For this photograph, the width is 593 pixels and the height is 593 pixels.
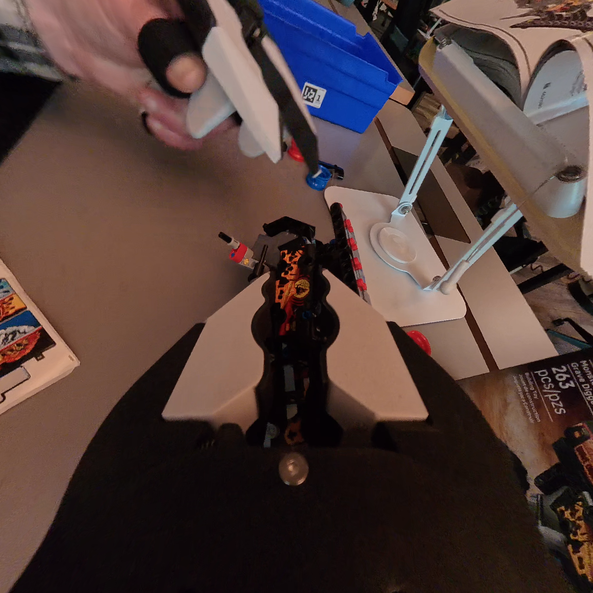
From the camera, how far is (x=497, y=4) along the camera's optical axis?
213mm

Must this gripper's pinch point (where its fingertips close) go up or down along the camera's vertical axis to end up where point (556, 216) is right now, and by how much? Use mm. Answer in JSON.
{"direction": "up", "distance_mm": 35}

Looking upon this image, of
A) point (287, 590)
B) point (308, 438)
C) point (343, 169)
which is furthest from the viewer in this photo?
point (343, 169)

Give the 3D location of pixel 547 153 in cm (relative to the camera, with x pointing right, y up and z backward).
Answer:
(15.5, 8.8, -15.4)

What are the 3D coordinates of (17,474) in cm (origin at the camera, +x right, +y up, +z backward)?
(-14.6, -9.3, -13.0)

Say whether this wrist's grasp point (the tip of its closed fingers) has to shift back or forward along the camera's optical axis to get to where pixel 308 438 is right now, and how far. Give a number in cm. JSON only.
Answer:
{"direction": "back", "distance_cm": 4.2}

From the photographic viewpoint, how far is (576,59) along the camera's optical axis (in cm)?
15.0

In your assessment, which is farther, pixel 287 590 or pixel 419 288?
pixel 419 288

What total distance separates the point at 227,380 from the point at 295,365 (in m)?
0.060

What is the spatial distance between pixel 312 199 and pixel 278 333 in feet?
0.858

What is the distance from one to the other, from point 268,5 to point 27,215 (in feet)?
1.887

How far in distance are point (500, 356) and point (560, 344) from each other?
211.5cm

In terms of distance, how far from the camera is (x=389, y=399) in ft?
0.219

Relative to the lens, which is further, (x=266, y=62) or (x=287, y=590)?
(x=266, y=62)

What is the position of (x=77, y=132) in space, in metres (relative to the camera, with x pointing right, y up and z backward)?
(-0.222, 0.166, -0.252)

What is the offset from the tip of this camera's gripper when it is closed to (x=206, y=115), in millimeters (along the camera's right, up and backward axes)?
(-56, 96, -1)

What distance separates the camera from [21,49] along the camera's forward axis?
185 mm

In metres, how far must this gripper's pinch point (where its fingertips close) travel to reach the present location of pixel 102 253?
0.167

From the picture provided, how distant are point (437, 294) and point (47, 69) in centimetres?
44.8

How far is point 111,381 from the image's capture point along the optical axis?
0.164m

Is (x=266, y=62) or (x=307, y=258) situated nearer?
(x=307, y=258)

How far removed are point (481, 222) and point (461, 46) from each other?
2.110 m

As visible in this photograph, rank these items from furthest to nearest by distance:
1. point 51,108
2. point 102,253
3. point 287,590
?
point 51,108 → point 102,253 → point 287,590

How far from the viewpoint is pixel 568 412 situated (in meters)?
0.146

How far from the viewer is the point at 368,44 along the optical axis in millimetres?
514

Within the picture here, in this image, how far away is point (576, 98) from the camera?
6.62 inches

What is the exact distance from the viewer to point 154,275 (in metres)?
0.209
